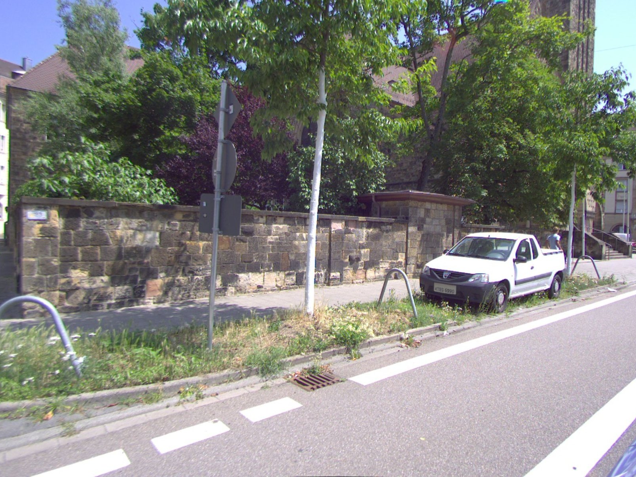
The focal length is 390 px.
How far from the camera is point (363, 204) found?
535 inches

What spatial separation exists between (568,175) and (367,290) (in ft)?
24.5

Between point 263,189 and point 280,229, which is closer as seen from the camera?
point 280,229

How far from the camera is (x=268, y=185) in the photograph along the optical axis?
1347 cm

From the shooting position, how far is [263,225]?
8.95 meters

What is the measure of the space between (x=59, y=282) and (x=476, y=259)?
755 cm

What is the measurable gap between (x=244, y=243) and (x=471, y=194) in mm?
10119

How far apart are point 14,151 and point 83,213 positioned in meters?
23.8

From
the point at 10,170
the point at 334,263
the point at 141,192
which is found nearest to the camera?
the point at 334,263

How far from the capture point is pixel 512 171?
61.5 ft

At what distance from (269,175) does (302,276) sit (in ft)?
17.3

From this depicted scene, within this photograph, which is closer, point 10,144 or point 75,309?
point 75,309

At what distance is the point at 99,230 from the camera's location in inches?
276

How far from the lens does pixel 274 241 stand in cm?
914

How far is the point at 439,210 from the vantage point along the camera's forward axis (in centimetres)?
1304

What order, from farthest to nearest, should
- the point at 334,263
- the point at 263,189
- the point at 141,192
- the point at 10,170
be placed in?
the point at 10,170 → the point at 263,189 → the point at 141,192 → the point at 334,263

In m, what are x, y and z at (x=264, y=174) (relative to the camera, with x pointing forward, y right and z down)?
(15.36, -2.07, -2.39)

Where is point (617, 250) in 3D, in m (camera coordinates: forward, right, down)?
(28.42, 22.45, 0.87)

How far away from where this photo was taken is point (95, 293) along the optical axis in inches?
276

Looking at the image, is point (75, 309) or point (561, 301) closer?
point (75, 309)

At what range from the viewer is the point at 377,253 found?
36.8 ft

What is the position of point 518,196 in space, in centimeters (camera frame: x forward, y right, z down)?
(1721, 901, -179)

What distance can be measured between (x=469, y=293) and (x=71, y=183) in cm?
1046
